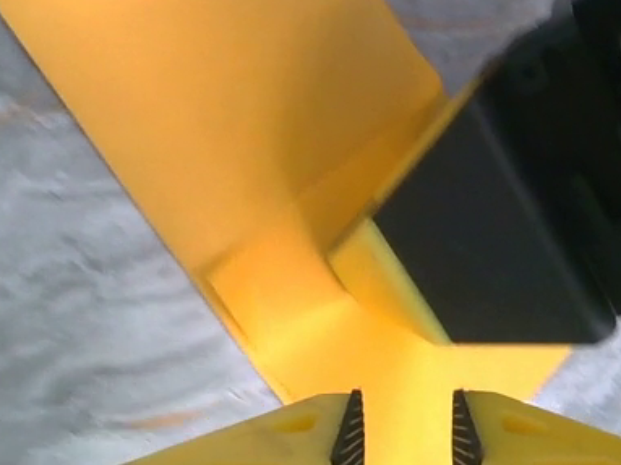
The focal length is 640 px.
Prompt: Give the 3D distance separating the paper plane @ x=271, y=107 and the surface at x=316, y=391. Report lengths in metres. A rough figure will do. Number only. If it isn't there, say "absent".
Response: absent

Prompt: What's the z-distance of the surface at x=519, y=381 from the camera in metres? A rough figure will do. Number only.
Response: 0.19

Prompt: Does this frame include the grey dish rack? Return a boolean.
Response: false

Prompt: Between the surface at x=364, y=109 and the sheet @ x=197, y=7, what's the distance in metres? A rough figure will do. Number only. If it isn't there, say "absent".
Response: 0.05

